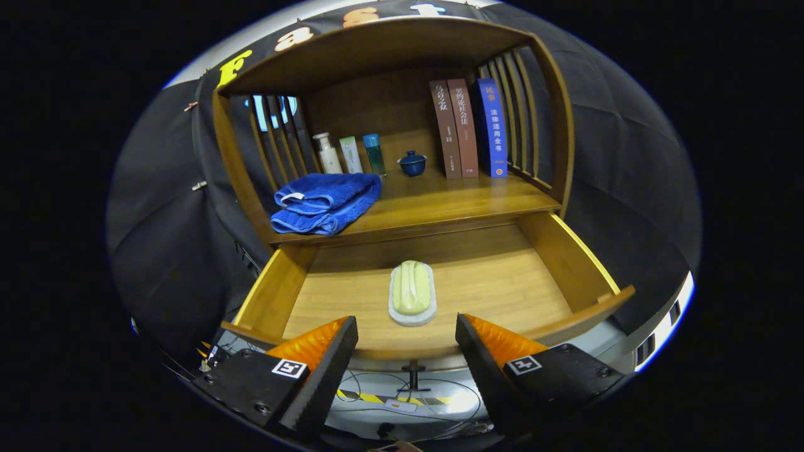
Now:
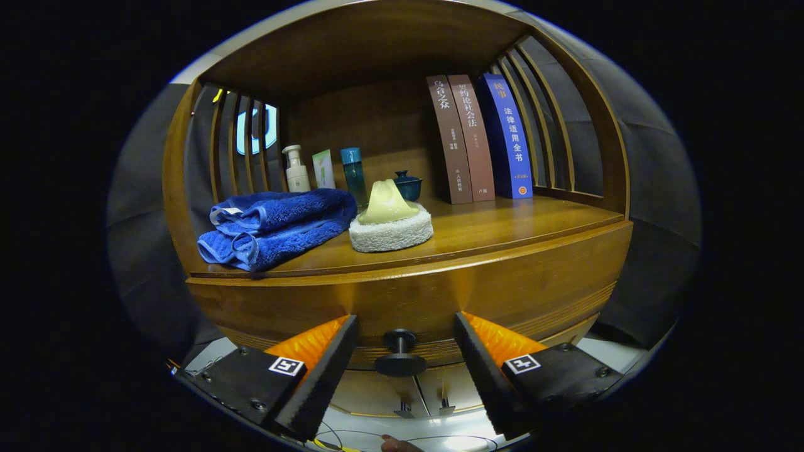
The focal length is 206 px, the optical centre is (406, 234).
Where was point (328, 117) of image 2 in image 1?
[346, 103]
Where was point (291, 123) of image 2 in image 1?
[311, 109]
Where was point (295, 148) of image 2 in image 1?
[325, 135]
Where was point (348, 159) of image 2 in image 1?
[369, 143]
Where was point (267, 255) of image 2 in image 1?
[340, 225]
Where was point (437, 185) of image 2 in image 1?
[438, 159]
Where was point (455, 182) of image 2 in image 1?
[449, 164]
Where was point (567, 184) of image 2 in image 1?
[532, 170]
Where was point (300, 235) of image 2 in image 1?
[353, 209]
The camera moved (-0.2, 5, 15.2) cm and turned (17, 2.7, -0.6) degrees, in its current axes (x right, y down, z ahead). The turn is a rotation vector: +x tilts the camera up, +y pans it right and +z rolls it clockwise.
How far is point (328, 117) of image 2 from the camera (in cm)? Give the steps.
Same point in image 1: (346, 103)
Lens distortion: too large to triangulate
Estimated depth ~ 40.4 cm
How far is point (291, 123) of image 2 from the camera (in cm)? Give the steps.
Same point in image 1: (311, 109)
Lens distortion: too large to triangulate
Estimated depth ~ 40.3 cm
